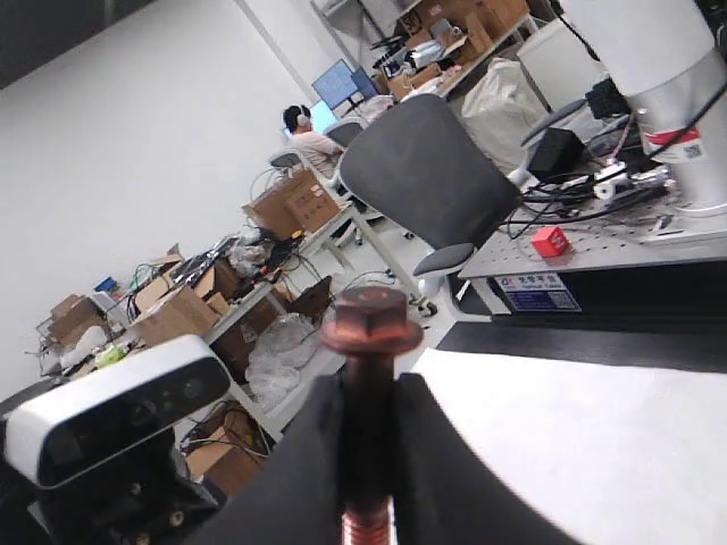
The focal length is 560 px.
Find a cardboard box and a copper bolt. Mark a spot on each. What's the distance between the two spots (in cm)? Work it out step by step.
Cardboard box: pixel (180, 312), depth ≈ 227.9 cm
Copper bolt: pixel (372, 329), depth ≈ 9.7 cm
Gap in the image plane ≈ 80.2 cm
Depth gap = 227.9 − 9.7 = 218.2 cm
Distance = √(gap in the image plane² + depth gap²) = √(80.2² + 218.2²) = 232.5 cm
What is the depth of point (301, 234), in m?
2.633
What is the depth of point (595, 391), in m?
0.596
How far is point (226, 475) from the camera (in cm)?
243.4
